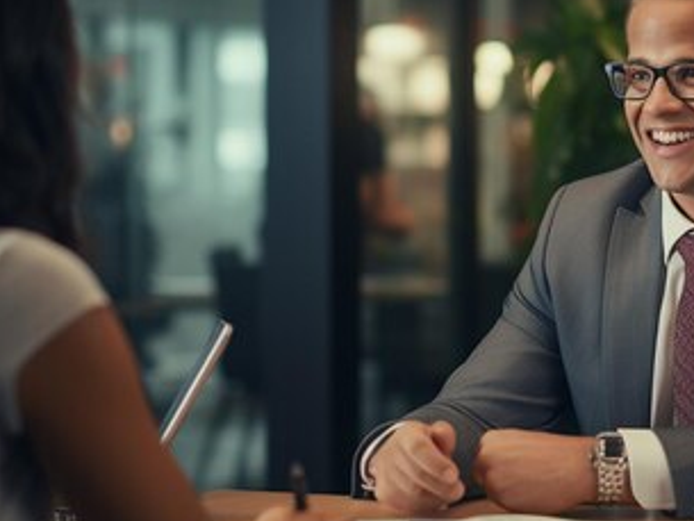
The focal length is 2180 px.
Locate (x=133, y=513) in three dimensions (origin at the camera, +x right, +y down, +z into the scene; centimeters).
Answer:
(-18, 21, 184)

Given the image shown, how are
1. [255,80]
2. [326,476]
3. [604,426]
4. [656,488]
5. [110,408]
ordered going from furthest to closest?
[255,80] → [326,476] → [604,426] → [656,488] → [110,408]

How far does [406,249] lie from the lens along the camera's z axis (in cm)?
691

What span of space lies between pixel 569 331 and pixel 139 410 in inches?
59.3

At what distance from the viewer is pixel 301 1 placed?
5456 mm

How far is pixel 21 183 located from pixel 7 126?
0.17 feet

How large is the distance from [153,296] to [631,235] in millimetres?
3749

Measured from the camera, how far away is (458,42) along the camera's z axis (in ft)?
22.4

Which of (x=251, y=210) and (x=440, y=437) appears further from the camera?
(x=251, y=210)

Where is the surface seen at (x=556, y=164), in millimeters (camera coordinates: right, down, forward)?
(594, -271, 6166)

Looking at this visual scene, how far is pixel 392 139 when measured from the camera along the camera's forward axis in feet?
22.3

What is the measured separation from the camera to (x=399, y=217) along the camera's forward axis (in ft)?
22.6

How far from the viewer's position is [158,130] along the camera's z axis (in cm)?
676

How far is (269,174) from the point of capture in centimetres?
554

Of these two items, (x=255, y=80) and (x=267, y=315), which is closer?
(x=267, y=315)

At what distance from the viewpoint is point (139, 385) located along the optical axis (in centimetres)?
183

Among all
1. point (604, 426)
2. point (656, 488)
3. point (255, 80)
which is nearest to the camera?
point (656, 488)

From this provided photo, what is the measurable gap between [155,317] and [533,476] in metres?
4.26

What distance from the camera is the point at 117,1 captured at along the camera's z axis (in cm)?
672

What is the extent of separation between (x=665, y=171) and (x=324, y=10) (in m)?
2.40

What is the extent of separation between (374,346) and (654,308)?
12.6 feet

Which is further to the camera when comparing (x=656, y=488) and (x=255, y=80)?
(x=255, y=80)

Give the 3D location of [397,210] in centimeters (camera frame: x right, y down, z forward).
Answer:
(16, -16, 686)
